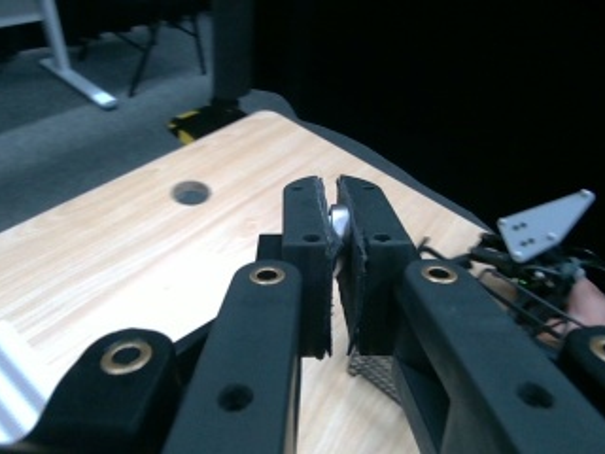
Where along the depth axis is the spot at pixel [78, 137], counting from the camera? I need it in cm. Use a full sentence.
The z-distance from the camera to the spot at pixel [78, 137] is 163.7 centimeters.
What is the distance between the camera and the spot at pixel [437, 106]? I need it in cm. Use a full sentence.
The spot at pixel [437, 106] lies at roughly 116.7 centimeters from the camera.
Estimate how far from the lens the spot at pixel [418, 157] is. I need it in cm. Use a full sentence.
The spot at pixel [418, 157] has a depth from the camera of 128.5 centimeters.
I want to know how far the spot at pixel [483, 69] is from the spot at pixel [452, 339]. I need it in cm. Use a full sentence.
The spot at pixel [452, 339] lies at a distance from the spot at pixel [483, 69] of about 113.2 centimeters.
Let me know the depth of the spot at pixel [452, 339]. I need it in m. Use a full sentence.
In camera coordinates, the spot at pixel [452, 339] has a depth of 0.060 meters.
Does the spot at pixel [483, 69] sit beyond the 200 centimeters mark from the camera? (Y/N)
N
